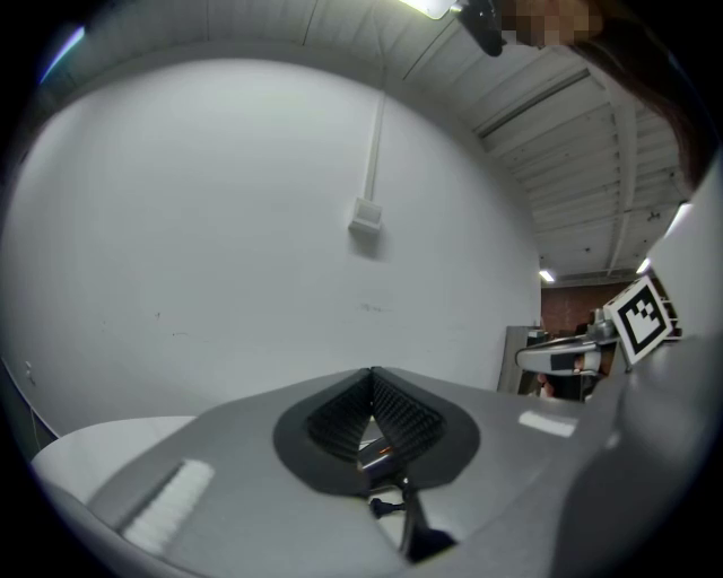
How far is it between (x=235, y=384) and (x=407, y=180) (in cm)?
85.3

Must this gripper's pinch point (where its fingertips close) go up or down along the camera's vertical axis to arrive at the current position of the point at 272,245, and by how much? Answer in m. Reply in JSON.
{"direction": "up", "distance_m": 0.160}

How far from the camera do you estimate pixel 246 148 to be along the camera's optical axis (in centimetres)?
35.9

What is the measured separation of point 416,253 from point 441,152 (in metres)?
0.629

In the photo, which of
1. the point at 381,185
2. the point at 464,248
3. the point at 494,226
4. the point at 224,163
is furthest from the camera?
the point at 494,226

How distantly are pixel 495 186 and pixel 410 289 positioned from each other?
3.743 ft

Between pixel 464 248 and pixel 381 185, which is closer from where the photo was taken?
pixel 381 185

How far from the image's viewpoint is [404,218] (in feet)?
1.839

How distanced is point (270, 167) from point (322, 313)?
1.446 ft

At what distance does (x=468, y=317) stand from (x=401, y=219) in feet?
1.661

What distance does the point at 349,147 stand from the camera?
49.1cm

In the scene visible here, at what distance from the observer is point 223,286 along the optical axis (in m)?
0.340

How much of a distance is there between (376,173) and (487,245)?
27.26 inches

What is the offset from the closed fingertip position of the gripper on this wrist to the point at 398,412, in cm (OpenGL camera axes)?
(1.1, -1.4, 3.2)

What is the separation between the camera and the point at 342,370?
0.445m

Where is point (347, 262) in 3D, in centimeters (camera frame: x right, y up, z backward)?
(-4.5, 7.1, -46.9)

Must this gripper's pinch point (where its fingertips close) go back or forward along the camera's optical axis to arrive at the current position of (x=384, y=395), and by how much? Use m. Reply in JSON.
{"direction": "back", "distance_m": 0.018}

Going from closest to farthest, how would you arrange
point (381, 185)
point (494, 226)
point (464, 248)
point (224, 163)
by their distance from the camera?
point (224, 163), point (381, 185), point (464, 248), point (494, 226)

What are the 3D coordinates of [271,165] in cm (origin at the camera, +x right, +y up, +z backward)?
(-26.3, 35.2, -39.1)

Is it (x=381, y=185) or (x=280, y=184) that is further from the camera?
(x=381, y=185)

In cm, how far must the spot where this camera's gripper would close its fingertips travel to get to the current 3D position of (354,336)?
36.6

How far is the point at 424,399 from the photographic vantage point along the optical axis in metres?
0.068

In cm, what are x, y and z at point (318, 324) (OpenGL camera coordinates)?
(-11.8, -9.5, -42.8)

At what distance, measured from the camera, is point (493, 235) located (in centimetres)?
82.5

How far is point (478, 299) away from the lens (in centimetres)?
71.3

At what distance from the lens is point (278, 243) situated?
398mm

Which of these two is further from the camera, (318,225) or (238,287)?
(318,225)
